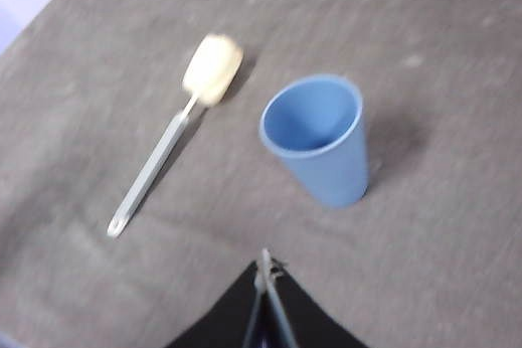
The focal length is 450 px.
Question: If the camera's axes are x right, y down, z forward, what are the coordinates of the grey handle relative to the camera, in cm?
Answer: (-14.0, -0.5, 52.3)

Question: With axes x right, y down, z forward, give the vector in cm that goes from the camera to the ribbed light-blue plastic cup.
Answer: (4.2, -5.4, 41.0)

